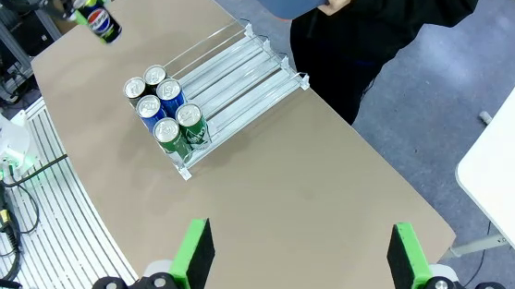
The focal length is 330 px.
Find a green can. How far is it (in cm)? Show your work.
Position in the image: (191, 121)
Opposite edges: (181, 132), (206, 121)
Apparent size = √((206 − 181)² + (132 − 121)²) = 27 px
Actual size ≈ 5.4 cm
Distance from the camera = focal length × actual size ÷ apparent size = 330 × 5.4 ÷ 27 = 66.0 cm
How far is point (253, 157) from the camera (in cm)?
74.3
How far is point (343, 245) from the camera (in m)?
0.68
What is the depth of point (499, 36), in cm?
221.8
